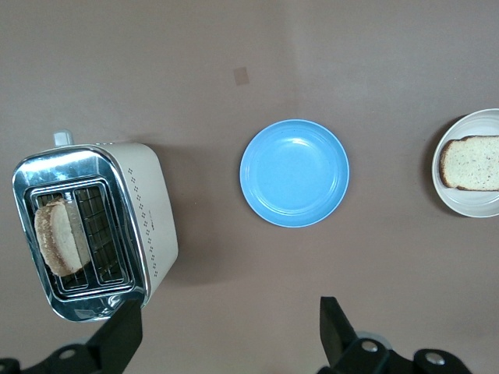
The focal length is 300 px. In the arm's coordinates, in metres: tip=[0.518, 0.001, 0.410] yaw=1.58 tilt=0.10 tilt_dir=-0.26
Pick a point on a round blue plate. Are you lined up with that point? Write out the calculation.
Round blue plate: at (295, 171)
Where the gripper would land: (252, 183)
Error right in the picture ≈ 0.081 m
Error up in the picture ≈ 0.019 m
Picture right, in the arm's axes = (cos(yaw), sin(yaw)) = (cos(1.58), sin(1.58)) = (-0.009, 1.000)
Picture up, in the arm's axes = (-sin(yaw), cos(yaw)) = (-1.000, -0.009)
Move = error right × picture right + error up × picture up = 0.081 × (-0.009, 1.000) + 0.019 × (-1.000, -0.009) = (-0.020, 0.081) m
Target = tip + move = (0.518, 0.001) + (-0.020, 0.081) = (0.498, 0.082) m
Distance to move = √((-0.020)² + 0.081²) = 0.083 m
Lined up (within 0.02 m)? 0.083 ≥ 0.02, so no
